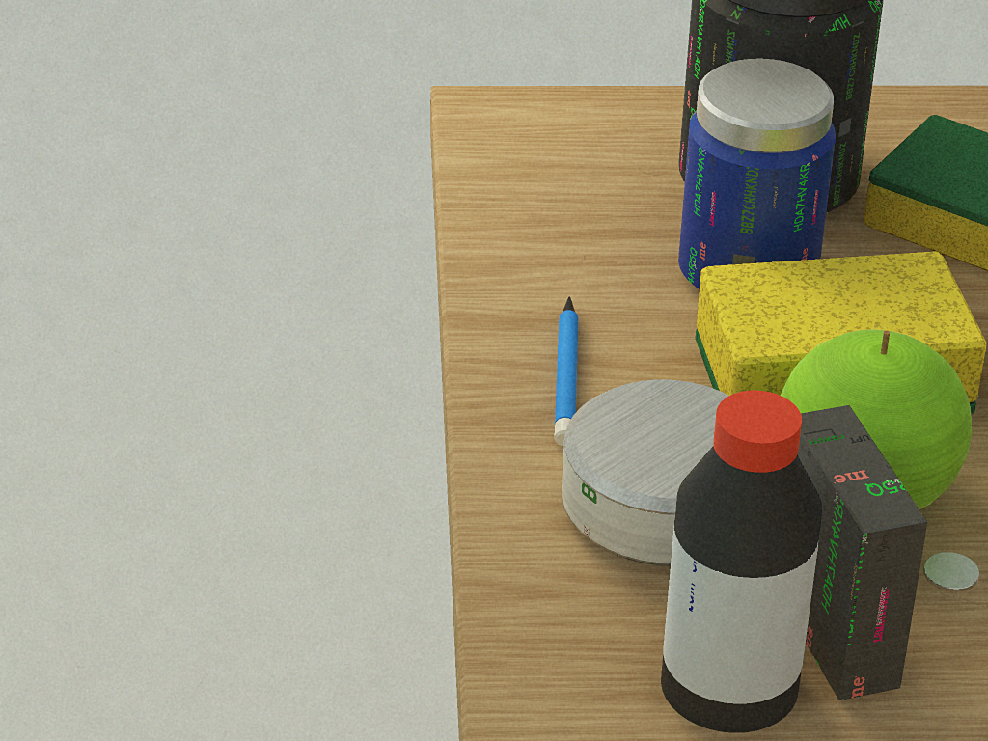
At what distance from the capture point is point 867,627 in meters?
0.973

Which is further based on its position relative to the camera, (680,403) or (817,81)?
(817,81)

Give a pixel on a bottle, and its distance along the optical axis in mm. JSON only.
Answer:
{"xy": [742, 570], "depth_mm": 930}

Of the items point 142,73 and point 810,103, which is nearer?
point 810,103

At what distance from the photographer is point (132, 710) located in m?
2.165

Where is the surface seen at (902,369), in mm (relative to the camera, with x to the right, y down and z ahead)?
(161, -1, 1042)

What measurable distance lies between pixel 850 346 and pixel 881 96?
1.070 feet

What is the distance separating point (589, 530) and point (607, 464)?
2.9 centimetres

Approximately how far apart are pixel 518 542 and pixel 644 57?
6.644ft

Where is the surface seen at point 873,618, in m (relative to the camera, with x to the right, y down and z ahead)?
(0.140, 0.091, 0.971)

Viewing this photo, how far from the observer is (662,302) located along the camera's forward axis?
1.197m

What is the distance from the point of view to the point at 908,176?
123.1cm

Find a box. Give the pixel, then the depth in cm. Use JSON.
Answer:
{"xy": [860, 557], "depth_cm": 94.9}

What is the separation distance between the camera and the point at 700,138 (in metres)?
1.159

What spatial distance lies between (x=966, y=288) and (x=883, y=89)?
178 mm

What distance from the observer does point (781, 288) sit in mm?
1140

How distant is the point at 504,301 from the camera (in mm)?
1194

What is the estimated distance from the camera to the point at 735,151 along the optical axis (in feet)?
3.764
